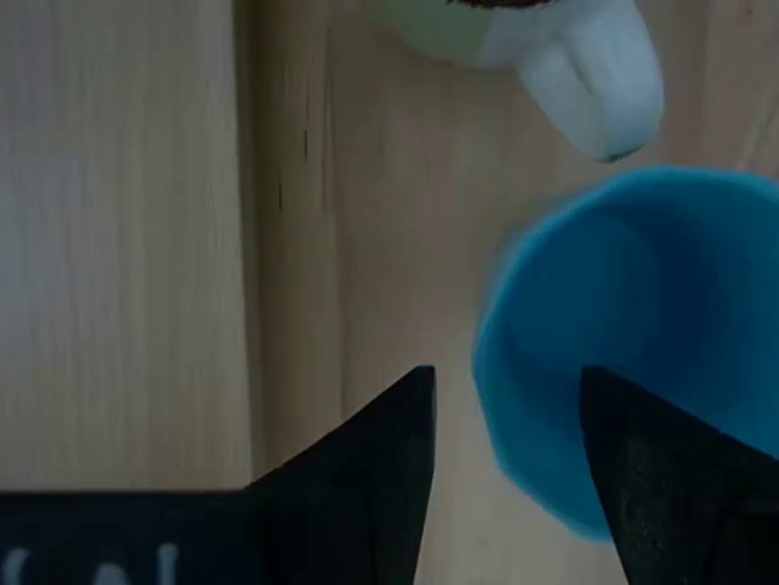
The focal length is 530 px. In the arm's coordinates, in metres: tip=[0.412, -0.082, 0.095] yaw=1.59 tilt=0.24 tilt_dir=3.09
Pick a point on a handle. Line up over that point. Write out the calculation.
Handle: at (591, 78)
Spot straight below the gripper: (490, 317)
Gap right in the picture ≈ 0.017 m
Gap up in the picture ≈ 0.066 m
Picture right, in the arm's axes = (cos(yaw), sin(yaw)) = (cos(1.59), sin(1.59)) = (-0.019, 1.000)
Picture up, in the arm's axes = (-sin(yaw), cos(yaw)) = (-1.000, -0.019)
Move = gap right × picture right + gap up × picture up = 0.017 × (-0.019, 1.000) + 0.066 × (-1.000, -0.019) = (-0.066, 0.016) m
Target = tip + move = (0.412, -0.082) + (-0.066, 0.016) = (0.346, -0.066) m
Distance to move = √((-0.066)² + 0.016²) = 0.068 m
Already lined up (within 0.02 m)? 0.068 ≥ 0.02, so no
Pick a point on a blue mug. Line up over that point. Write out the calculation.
Blue mug: at (682, 283)
Spot straight below the gripper: (490, 317)
Gap right in the picture ≈ 0.059 m
Gap up in the picture ≈ 0.016 m
Picture right, in the arm's axes = (cos(yaw), sin(yaw)) = (cos(1.59), sin(1.59)) = (-0.019, 1.000)
Picture up, in the arm's axes = (-sin(yaw), cos(yaw)) = (-1.000, -0.019)
Move = gap right × picture right + gap up × picture up = 0.059 × (-0.019, 1.000) + 0.016 × (-1.000, -0.019) = (-0.017, 0.059) m
Target = tip + move = (0.412, -0.082) + (-0.017, 0.059) = (0.395, -0.023) m
Distance to move = √((-0.017)² + 0.059²) = 0.061 m
Already lined up (within 0.02 m)? 0.061 ≥ 0.02, so no
